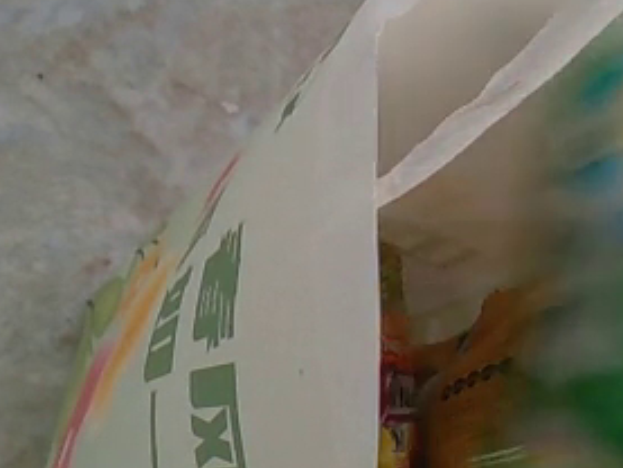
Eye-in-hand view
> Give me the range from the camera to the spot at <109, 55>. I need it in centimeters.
40.2
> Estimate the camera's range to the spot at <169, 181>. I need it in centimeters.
39.4
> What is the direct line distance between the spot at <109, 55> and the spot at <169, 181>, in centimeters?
6.4
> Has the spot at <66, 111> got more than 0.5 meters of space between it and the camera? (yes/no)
No.
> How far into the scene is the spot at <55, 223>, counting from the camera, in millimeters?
363
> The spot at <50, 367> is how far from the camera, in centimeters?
34.2
